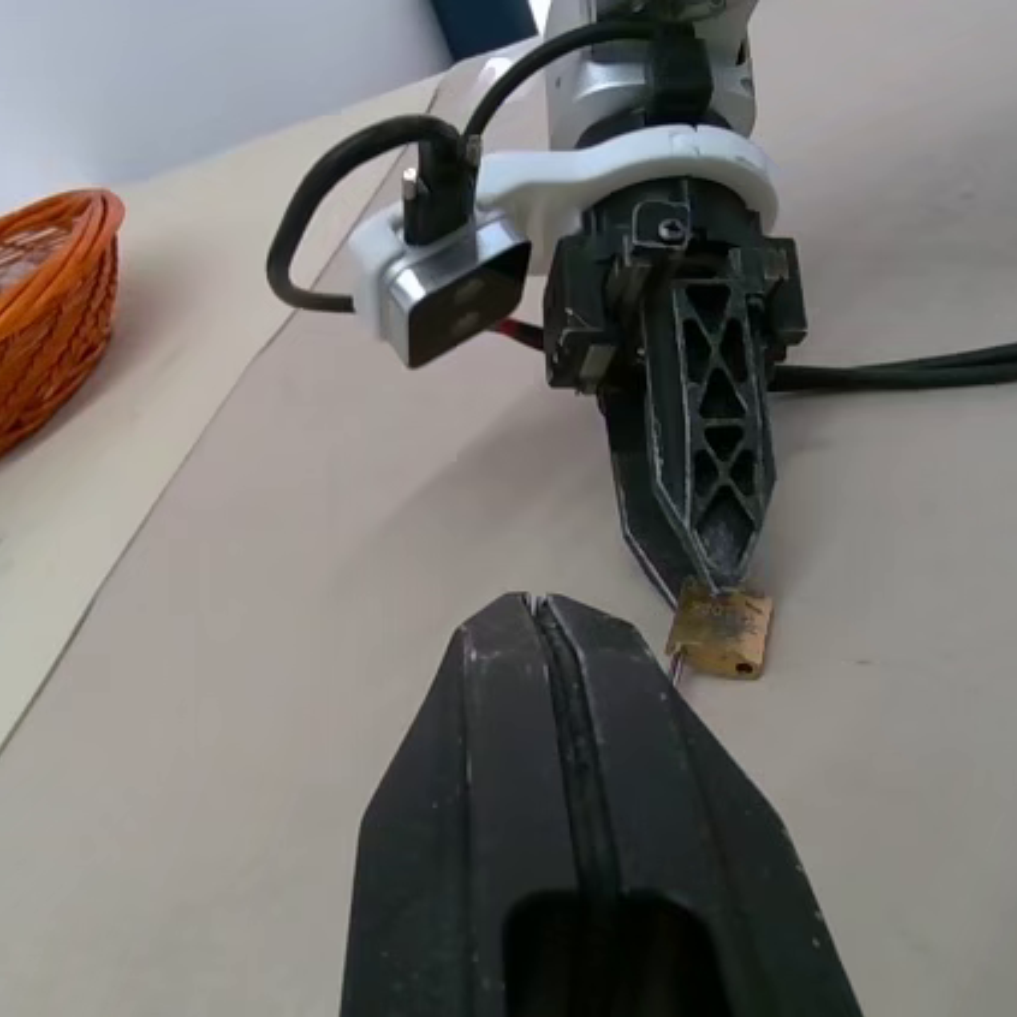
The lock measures 2.2 cm across.
